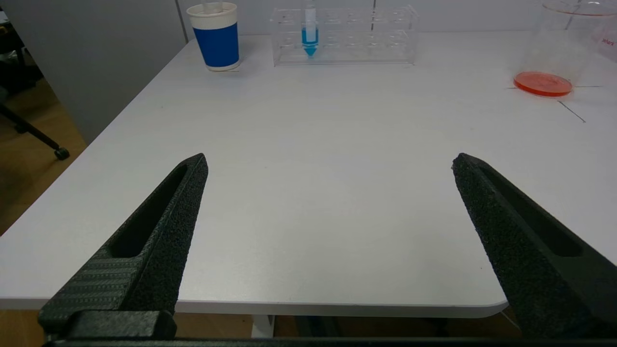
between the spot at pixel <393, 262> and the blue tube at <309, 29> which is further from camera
the blue tube at <309, 29>

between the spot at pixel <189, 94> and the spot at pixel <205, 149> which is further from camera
the spot at pixel <189, 94>

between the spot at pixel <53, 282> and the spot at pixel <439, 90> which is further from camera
the spot at pixel <439, 90>

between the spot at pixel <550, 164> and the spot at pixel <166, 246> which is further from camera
the spot at pixel <550, 164>

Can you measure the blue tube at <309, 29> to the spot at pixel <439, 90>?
235 mm

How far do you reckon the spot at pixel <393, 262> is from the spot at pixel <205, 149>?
241 mm

